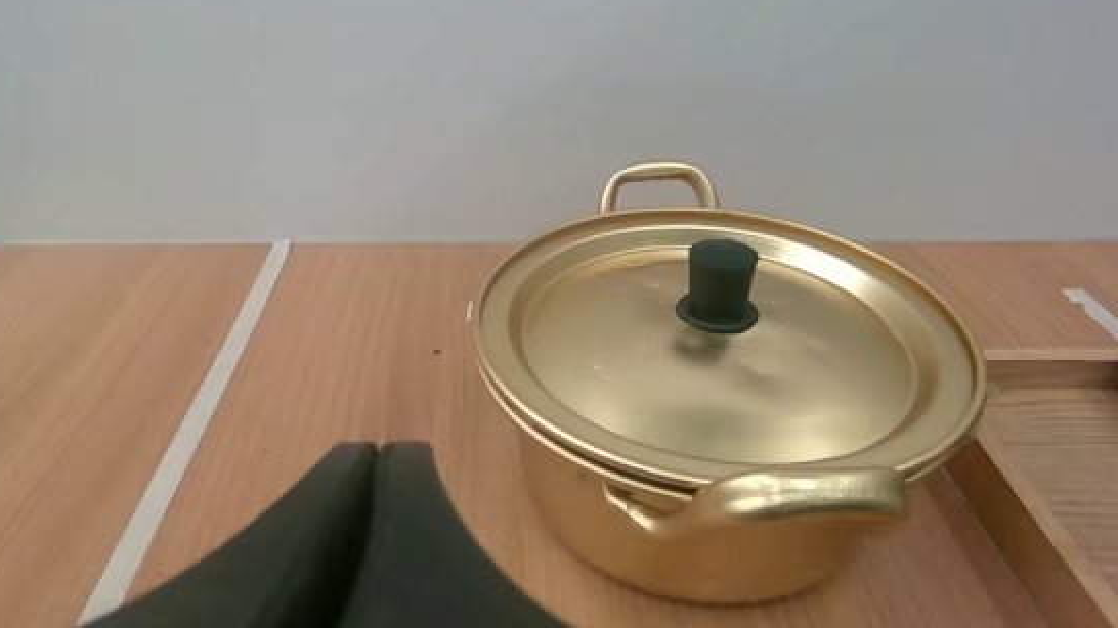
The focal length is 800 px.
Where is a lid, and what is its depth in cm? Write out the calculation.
Pixel: (689, 346)
Opposite edges: (515, 254), (943, 455)
Size in the image = √((943 − 515)² + (455 − 254)²) = 473 px
Real size ≈ 16.4 cm
Depth = focal length × real size ÷ size in the image = 800 × 16.4 ÷ 473 = 27.7 cm
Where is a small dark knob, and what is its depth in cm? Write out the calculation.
Pixel: (719, 305)
Opposite edges: (717, 240), (717, 332)
Size in the image = 332 − 240 = 92 px
Real size ≈ 3.1 cm
Depth = focal length × real size ÷ size in the image = 800 × 3.1 ÷ 92 = 27.0 cm
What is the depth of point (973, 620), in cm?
25.7
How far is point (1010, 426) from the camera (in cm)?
32.3
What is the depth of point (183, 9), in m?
0.43
